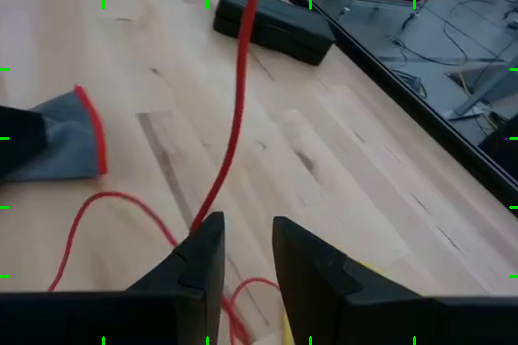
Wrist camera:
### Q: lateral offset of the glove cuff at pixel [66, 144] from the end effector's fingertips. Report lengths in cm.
11 cm left, approximately.

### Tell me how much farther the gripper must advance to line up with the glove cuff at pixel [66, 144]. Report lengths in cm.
Close to 10 cm.

